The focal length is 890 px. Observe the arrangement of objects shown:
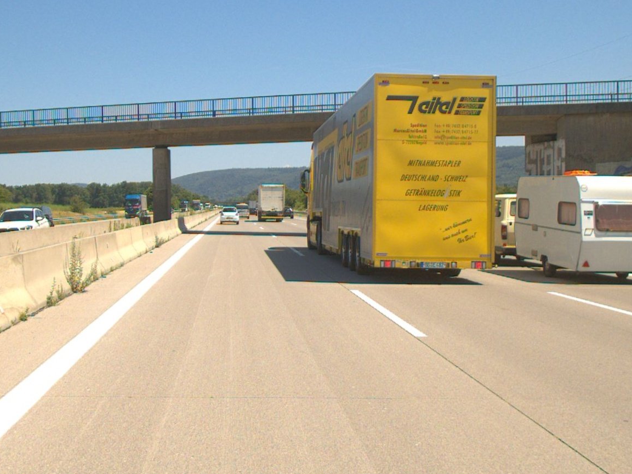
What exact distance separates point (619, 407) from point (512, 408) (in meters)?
0.84

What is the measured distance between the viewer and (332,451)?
18.6 feet

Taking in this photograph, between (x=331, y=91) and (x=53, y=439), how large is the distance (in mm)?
43229

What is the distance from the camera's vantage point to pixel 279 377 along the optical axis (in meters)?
7.95

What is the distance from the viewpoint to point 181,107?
5032cm

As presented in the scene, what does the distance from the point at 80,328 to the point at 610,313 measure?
303 inches

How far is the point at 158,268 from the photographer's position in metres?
21.3

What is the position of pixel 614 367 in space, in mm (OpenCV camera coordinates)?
(2899, 1206, 8922)

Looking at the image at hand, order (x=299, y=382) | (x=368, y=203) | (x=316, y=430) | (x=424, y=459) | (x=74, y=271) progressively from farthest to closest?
(x=368, y=203)
(x=74, y=271)
(x=299, y=382)
(x=316, y=430)
(x=424, y=459)

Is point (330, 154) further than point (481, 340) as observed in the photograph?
Yes

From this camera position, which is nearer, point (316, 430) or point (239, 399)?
point (316, 430)

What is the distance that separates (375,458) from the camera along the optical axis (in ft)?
18.0

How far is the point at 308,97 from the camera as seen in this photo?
1906 inches

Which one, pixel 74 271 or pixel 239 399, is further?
pixel 74 271

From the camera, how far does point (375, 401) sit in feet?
23.5

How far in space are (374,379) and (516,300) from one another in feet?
25.3

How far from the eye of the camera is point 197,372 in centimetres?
813

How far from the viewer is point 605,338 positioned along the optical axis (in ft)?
35.3

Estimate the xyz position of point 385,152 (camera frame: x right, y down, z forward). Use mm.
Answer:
(1329, -1558, 17121)

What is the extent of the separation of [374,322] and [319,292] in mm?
4128

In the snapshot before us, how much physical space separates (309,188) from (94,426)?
27098mm

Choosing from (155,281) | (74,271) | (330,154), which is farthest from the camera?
(330,154)

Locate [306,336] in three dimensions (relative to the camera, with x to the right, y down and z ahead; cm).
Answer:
(-11, 112, 1053)
